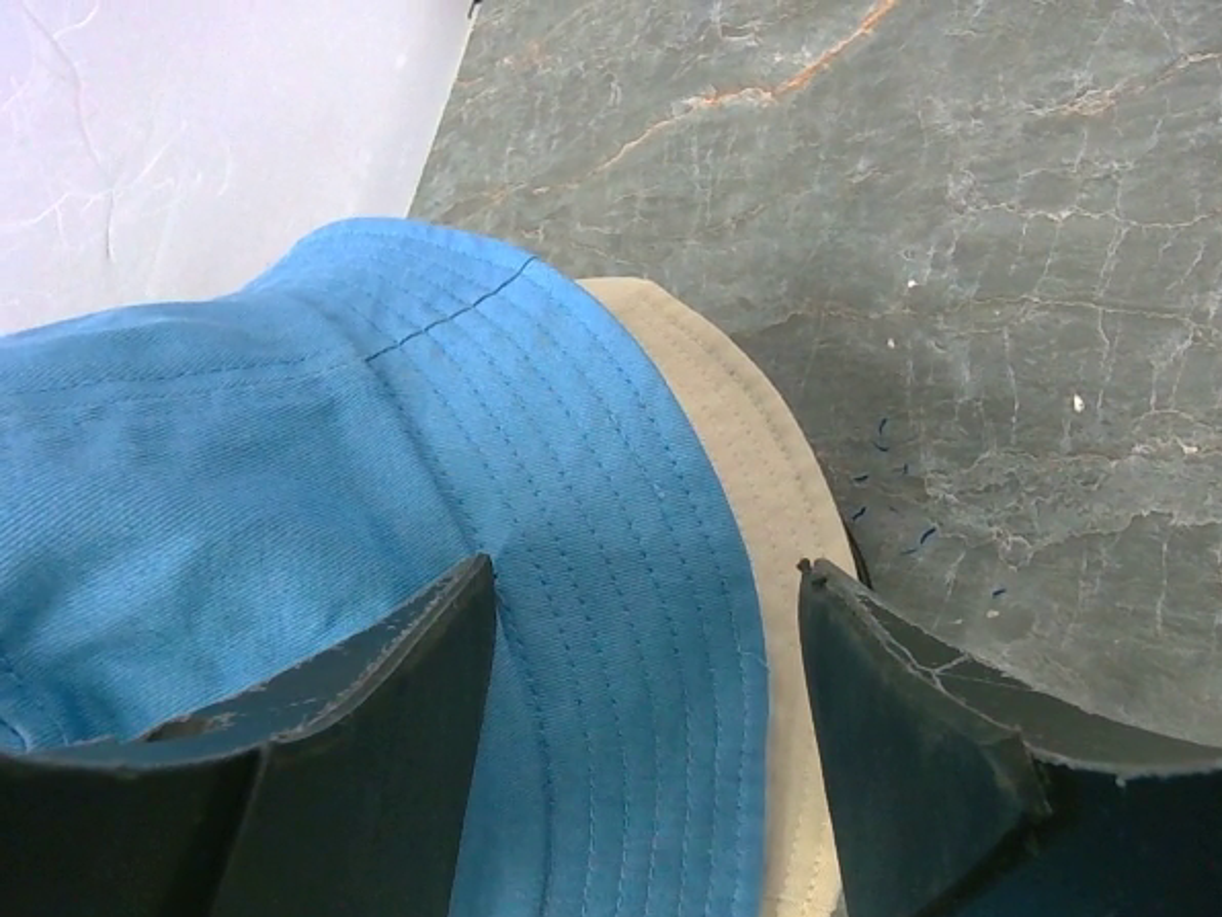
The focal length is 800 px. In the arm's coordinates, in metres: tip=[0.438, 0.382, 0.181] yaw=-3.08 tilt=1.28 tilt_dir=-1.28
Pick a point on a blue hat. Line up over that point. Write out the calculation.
Blue hat: at (238, 472)
Spot straight below the gripper: (689, 596)
Gap right in the picture ≈ -0.049 m
Gap up in the picture ≈ 0.018 m
Picture right, in the arm's axes = (cos(yaw), sin(yaw)) = (cos(-3.08), sin(-3.08)) = (-0.998, -0.062)
Picture up, in the arm's axes = (-sin(yaw), cos(yaw)) = (0.062, -0.998)
Move = gap right · picture right + gap up · picture up = -0.049 · (-0.998, -0.062) + 0.018 · (0.062, -0.998) = (0.050, -0.015) m
Goal = tip + move = (0.438, 0.382) + (0.050, -0.015) = (0.488, 0.367) m
Length of the move = √(0.050² + (-0.015)²) = 0.052 m
Lined up before moving (within 0.02 m)? 0.052 ≥ 0.02, so no
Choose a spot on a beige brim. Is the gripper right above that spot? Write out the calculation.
Beige brim: at (767, 470)
Spot straight below the gripper: (689, 596)
Gap right in the picture ≈ 0.002 m
Gap up in the picture ≈ 0.034 m
Picture right, in the arm's axes = (cos(yaw), sin(yaw)) = (cos(-3.08), sin(-3.08)) = (-0.998, -0.062)
Picture up, in the arm's axes = (-sin(yaw), cos(yaw)) = (0.062, -0.998)
Move = gap right · picture right + gap up · picture up = 0.002 · (-0.998, -0.062) + 0.034 · (0.062, -0.998) = (0.000, -0.034) m
Goal = tip + move = (0.438, 0.382) + (0.000, -0.034) = (0.438, 0.348) m
Length of the move = √(0.000² + (-0.034)²) = 0.034 m
Lined up (within 0.02 m)? 0.034 ≥ 0.02, so no
